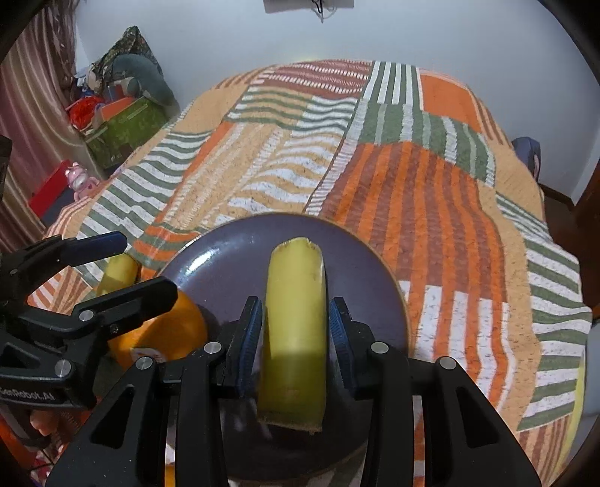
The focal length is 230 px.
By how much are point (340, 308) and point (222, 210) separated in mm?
157

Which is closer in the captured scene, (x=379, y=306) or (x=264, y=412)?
(x=264, y=412)

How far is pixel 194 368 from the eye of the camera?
6.3cm

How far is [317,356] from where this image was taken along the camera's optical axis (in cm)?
10.5

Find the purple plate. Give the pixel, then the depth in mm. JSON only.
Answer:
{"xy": [225, 262], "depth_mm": 176}

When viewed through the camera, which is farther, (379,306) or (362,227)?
(362,227)

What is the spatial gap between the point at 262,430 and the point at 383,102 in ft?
1.38

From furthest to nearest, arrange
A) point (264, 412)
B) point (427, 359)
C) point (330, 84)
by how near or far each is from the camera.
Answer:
point (330, 84), point (427, 359), point (264, 412)

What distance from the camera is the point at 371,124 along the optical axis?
270mm

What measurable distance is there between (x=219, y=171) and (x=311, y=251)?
0.602 feet

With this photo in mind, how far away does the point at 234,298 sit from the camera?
0.523ft

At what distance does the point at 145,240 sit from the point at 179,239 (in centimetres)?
5.8

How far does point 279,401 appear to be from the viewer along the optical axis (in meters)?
0.09

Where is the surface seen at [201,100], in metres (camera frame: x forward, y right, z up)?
(0.363, -0.180, 0.290)

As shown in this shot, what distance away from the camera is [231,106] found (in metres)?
0.33

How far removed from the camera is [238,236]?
0.18 meters

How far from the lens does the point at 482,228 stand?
0.518 feet

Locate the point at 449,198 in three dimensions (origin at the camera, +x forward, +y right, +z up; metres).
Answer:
(0.200, 0.163, 0.053)
